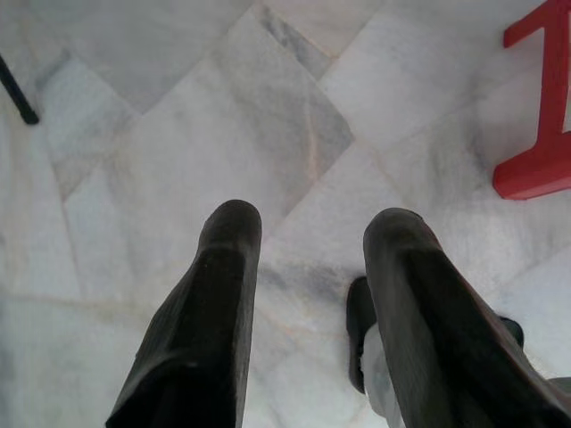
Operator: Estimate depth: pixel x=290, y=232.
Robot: It's about 0.64 meters away.
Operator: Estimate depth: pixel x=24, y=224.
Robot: It's about 0.66 meters away.
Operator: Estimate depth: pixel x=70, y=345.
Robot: It's about 0.65 meters away.
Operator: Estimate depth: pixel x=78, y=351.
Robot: It's about 0.64 meters away.
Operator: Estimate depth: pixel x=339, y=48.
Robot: It's about 0.68 meters away.
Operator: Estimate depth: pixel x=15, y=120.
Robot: It's about 0.68 meters away.
